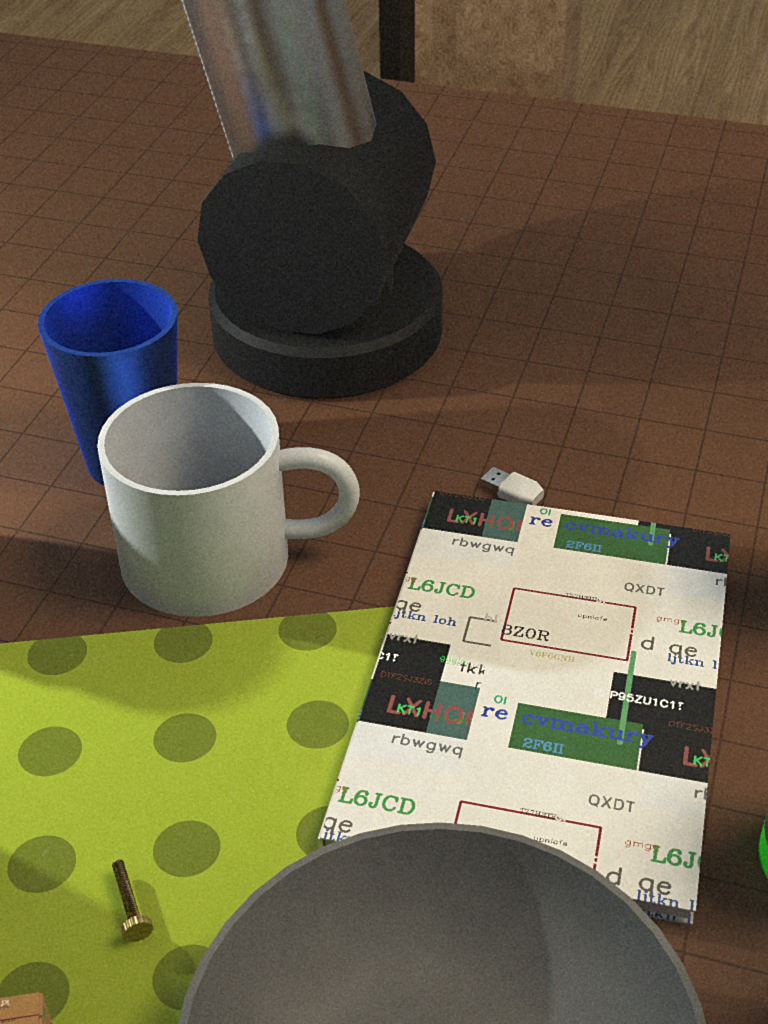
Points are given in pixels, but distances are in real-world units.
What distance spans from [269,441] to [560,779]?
0.214 m

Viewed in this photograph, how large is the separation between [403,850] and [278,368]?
33.7 centimetres

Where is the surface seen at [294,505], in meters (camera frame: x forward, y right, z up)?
(0.744, -0.046, 0.003)

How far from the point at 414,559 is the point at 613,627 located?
10.2cm

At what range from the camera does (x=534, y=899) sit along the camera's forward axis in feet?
1.759

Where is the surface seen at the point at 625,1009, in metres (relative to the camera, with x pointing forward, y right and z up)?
(0.508, 0.086, -0.176)

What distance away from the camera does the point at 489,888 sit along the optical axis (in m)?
0.541

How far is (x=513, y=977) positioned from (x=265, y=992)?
92 millimetres

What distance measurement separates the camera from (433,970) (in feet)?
1.760

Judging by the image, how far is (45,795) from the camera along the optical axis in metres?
0.606

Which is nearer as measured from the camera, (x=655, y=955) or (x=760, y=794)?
(x=655, y=955)

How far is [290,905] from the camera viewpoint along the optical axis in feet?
1.733

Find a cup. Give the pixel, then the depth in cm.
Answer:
[108,329], 75.0 cm

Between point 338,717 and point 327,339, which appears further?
point 327,339

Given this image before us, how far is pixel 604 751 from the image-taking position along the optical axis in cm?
60.6

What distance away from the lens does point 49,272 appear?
3.010ft

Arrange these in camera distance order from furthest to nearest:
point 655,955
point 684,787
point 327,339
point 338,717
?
point 327,339 → point 338,717 → point 684,787 → point 655,955

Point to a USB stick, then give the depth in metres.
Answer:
(513, 486), 0.739 metres

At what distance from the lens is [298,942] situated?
0.528 m
